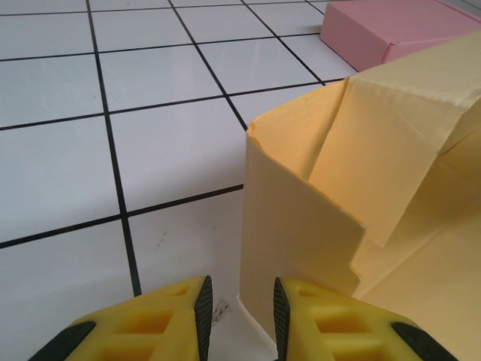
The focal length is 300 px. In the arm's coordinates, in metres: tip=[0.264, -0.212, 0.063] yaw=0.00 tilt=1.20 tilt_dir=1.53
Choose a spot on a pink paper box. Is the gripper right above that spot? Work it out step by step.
Pink paper box: at (371, 33)
Spot straight below the gripper: (228, 339)
Error right in the image ≈ 0.126 m
Error up in the image ≈ 0.258 m
Image right, in the arm's axes = (cos(yaw), sin(yaw)) = (cos(0.00), sin(0.00)) = (1.000, 0.000)
Image up, in the arm's axes = (-sin(yaw), cos(yaw)) = (0.000, 1.000)
Move = error right · image right + error up · image up = 0.126 · (1.000, 0.000) + 0.258 · (0.000, 1.000) = (0.126, 0.258) m
Target = tip + move = (0.264, -0.212) + (0.126, 0.258) = (0.390, 0.046) m
Length of the move = √(0.126² + 0.258²) = 0.287 m
Lined up (within 0.02 m)? 0.287 ≥ 0.02, so no
